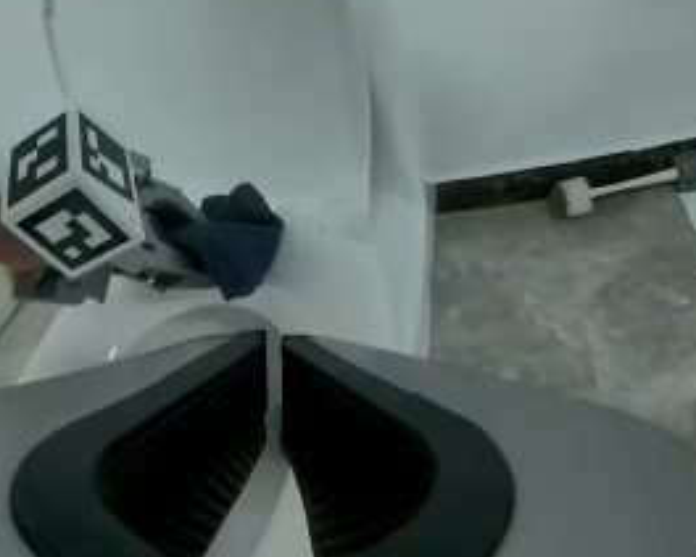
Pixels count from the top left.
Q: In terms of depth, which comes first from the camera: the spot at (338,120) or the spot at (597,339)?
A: The closer one is the spot at (338,120).
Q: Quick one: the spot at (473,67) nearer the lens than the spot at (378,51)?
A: No
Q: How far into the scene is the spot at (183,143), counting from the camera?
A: The depth is 0.382 metres.
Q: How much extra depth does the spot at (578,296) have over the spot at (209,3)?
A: It's 0.419 metres deeper.
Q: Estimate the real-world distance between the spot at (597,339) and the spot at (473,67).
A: I'd say 0.494 metres.
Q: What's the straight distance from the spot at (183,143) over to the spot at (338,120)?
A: It's about 0.175 metres.
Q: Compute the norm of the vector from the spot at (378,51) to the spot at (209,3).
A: 0.159 metres
